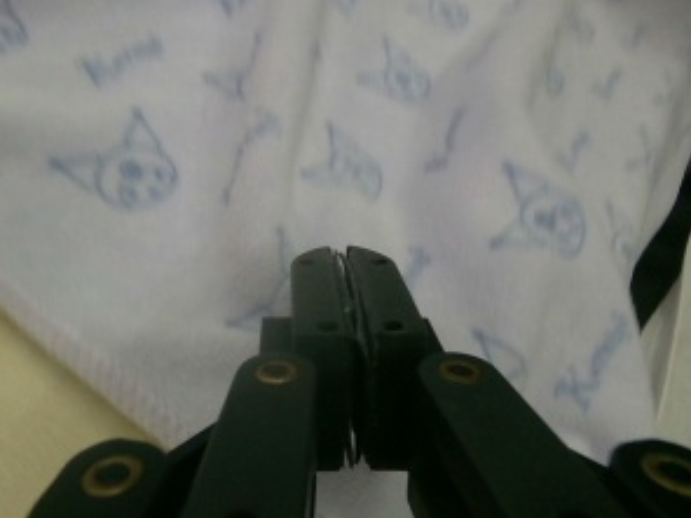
Work out how far the surface at (450, 481) is from the camera's viewpoint. -> 65 mm
Could you check which is nearer to the camera, the surface at (1, 484) or the surface at (471, 230)? -> The surface at (1, 484)
How far is the surface at (399, 123) from where the picture was taken? -> 170 mm
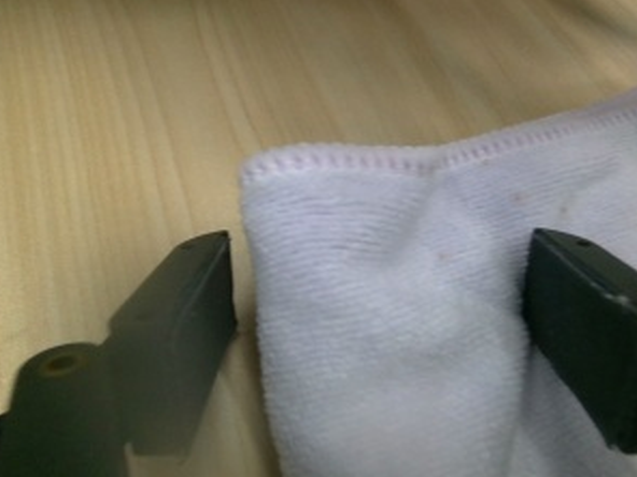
Work out how far the surface at (562, 52) is from the camera's viewpoint. -> 148 mm
How far is the surface at (250, 351) from where the picture was taken? -> 98 mm
